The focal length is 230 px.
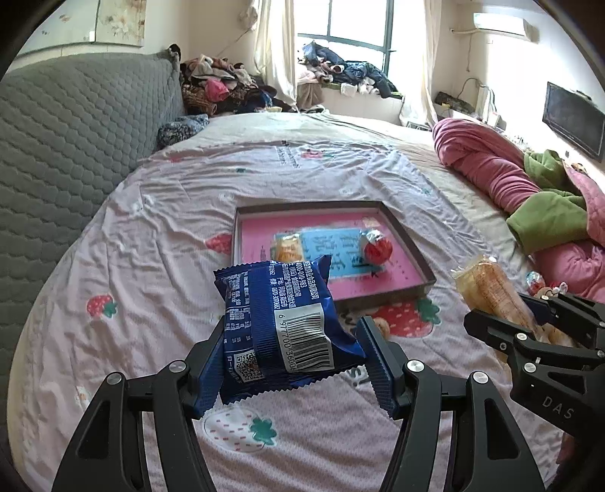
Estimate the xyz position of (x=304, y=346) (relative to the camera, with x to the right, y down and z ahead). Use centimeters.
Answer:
(0.2, 3.6, 9.3)

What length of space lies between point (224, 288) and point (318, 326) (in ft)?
0.192

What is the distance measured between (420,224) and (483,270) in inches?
15.18

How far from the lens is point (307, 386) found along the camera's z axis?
235 mm

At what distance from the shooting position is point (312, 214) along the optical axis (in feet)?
1.515

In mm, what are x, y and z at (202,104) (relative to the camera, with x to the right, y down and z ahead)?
(-655, -1057, 1236)

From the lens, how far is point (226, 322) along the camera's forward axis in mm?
101

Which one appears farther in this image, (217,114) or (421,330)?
(217,114)

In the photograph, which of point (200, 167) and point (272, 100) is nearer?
point (200, 167)

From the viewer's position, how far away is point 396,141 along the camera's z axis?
989mm

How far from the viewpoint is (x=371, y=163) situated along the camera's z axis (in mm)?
680

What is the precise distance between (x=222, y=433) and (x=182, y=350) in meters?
0.116

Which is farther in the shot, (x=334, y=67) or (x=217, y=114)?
(x=334, y=67)

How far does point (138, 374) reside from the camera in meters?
0.213

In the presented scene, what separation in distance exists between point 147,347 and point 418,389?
0.308 meters

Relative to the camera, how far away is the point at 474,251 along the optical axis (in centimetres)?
41.5

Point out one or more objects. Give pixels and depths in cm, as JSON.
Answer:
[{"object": "bedsheet", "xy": [151, 265], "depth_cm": 34.7}, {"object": "blue snack packet", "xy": [280, 317], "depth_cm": 10.0}]

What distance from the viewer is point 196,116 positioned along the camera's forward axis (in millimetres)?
1093
